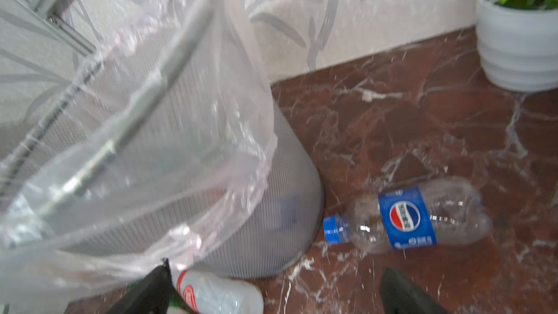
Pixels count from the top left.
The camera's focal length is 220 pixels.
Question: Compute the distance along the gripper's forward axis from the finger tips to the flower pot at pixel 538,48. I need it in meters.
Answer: It's 0.17 meters.

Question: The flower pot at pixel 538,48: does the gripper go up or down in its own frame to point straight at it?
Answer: In the end effector's frame, pointing straight at the flower pot at pixel 538,48 requires the gripper to move up.

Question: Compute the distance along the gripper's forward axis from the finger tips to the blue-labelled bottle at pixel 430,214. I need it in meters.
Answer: It's 0.10 meters.

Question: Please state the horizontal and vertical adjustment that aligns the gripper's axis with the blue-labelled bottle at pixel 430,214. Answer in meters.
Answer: It's 0.16 meters right and 0.06 meters down in the gripper's frame.

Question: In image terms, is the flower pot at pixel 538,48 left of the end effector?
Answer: no

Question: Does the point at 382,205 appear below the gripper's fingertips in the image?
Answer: No.

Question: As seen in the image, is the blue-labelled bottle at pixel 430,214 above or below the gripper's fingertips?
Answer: In the image, the blue-labelled bottle at pixel 430,214 is above the gripper's fingertips.

